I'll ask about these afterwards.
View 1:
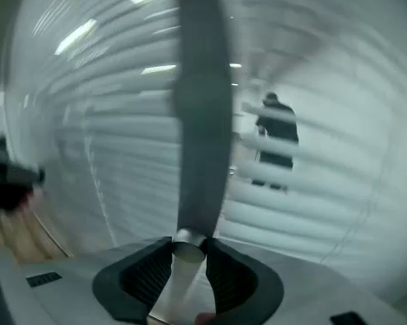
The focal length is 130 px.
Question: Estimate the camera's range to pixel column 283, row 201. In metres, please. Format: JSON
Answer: {"answer_m": 0.100}

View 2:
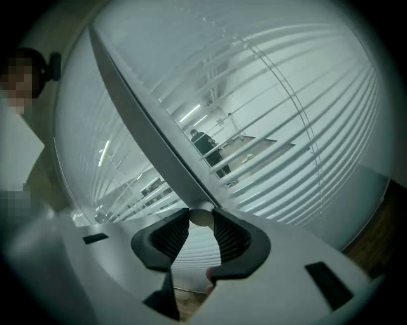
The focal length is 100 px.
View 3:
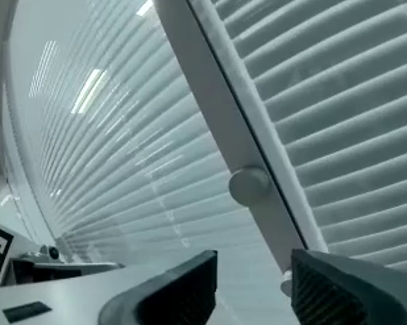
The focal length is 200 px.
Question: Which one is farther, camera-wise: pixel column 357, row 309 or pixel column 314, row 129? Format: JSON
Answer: {"answer": "pixel column 314, row 129"}

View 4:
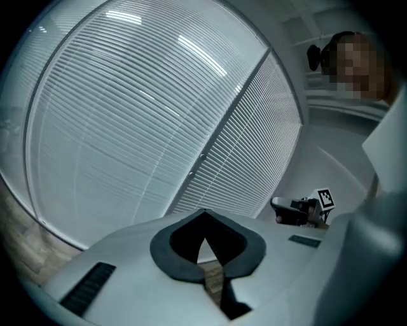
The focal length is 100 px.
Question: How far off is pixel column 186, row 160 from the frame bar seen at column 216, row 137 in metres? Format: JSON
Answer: {"answer_m": 0.199}

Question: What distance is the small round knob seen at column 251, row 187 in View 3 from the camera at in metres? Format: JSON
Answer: {"answer_m": 0.159}

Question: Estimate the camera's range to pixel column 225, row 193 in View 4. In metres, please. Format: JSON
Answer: {"answer_m": 0.668}

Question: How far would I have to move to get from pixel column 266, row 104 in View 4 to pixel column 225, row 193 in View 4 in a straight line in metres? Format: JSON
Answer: {"answer_m": 0.746}

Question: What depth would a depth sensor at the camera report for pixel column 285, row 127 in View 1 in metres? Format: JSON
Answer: {"answer_m": 0.085}

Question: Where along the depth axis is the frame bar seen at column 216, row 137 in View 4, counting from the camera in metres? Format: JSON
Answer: {"answer_m": 0.492}

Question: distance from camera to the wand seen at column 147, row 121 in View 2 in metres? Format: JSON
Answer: {"answer_m": 0.084}

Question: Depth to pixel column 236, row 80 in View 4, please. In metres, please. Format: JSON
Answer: {"answer_m": 0.452}

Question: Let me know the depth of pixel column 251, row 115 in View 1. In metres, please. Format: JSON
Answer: {"answer_m": 0.087}

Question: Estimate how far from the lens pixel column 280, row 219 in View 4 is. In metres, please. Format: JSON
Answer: {"answer_m": 0.206}

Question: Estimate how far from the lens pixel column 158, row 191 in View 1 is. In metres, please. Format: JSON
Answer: {"answer_m": 0.135}

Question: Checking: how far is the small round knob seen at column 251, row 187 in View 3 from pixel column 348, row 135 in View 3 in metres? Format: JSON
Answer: {"answer_m": 0.089}

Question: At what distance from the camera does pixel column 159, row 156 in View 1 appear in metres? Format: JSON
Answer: {"answer_m": 0.122}

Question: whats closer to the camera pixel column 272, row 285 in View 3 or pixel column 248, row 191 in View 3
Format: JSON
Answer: {"answer": "pixel column 248, row 191 in View 3"}

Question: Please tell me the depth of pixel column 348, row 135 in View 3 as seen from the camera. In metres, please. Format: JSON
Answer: {"answer_m": 0.124}

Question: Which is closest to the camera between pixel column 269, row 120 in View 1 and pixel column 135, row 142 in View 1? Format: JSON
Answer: {"answer": "pixel column 269, row 120 in View 1"}

